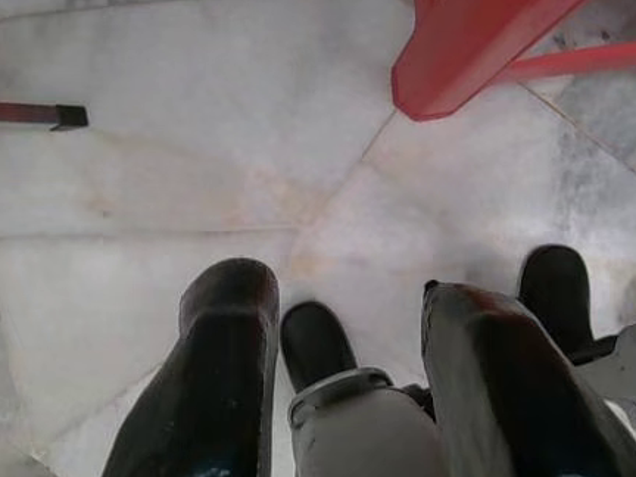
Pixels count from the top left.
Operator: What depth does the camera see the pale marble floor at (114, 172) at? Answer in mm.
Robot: It's 640 mm away.
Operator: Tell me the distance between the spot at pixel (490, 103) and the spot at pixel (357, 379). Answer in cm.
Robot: Straight line: 45.4 cm.
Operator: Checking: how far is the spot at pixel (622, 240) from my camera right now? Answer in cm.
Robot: Depth: 66.7 cm.
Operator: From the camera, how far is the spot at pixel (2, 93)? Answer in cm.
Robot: Estimated at 63.4 cm.
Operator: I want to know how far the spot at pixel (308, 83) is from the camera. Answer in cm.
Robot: The camera is 64.8 cm from the spot at pixel (308, 83).
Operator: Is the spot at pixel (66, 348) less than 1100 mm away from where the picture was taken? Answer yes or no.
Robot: yes
